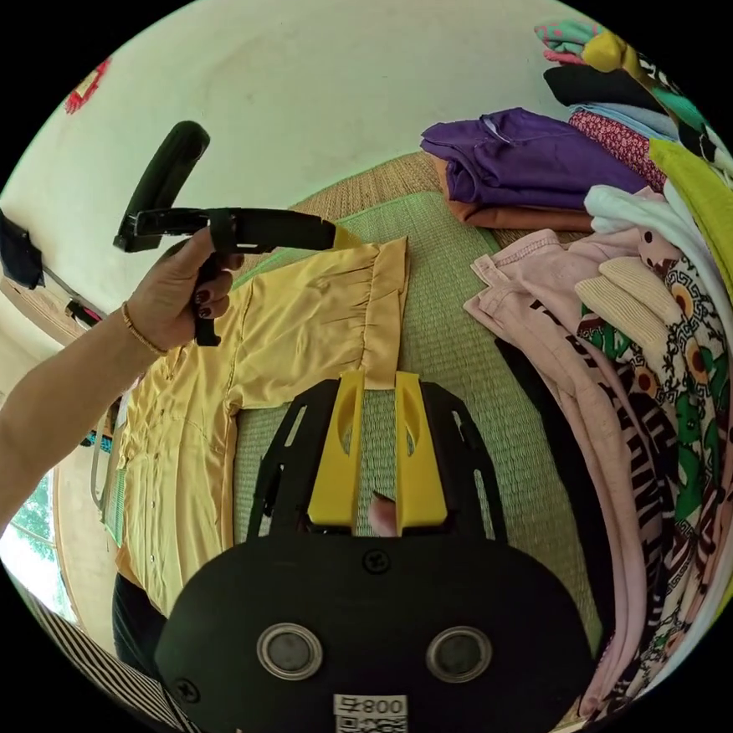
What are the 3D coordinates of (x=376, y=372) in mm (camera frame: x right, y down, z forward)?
(10, 6, 247)

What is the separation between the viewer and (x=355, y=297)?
31.8 cm

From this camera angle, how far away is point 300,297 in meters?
0.368

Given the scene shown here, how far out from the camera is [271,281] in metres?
0.451

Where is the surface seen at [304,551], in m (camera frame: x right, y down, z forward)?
(-0.015, 0.043, 0.044)

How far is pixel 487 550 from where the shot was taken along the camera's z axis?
0.136ft

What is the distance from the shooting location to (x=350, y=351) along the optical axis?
27.8 centimetres

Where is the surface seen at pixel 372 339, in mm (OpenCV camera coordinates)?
(7, -31, 266)

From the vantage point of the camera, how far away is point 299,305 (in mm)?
362

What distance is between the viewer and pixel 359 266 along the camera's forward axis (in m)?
0.341

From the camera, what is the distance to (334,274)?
1.179 feet

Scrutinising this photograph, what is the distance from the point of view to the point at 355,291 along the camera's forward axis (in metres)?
0.324
